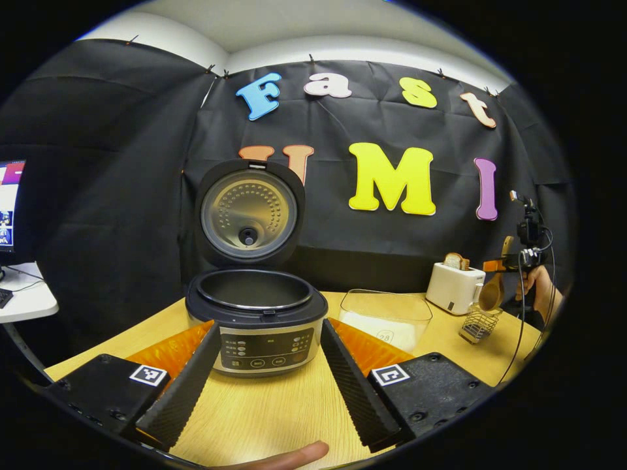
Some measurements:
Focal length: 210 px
Q1. how much further back is the surface at column 236, row 114 compared to the surface at column 241, row 366
Answer in centimeters. No need to be exact. Answer in a sentence.
A1. Subtracting the depth of the surface at column 241, row 366 from that of the surface at column 236, row 114 gives 60 cm.

Q2. How far do you reckon the surface at column 188, row 276 is from the surface at column 240, row 174 (centimeters)? No need to be exact. Answer in a sentence.
A2. The 3D distance between the surface at column 188, row 276 and the surface at column 240, row 174 comes to 67 cm.

Q3. Guess how far the surface at column 441, row 233 is from the lens. Answer in centimeters. No need to be exact. Answer in a sentence.
A3. Along the camera's viewing axis, the surface at column 441, row 233 is 68 cm out.

Q4. Say whether the surface at column 439, row 261 sits closer to the lens than the surface at column 240, row 174 does.
A4. no

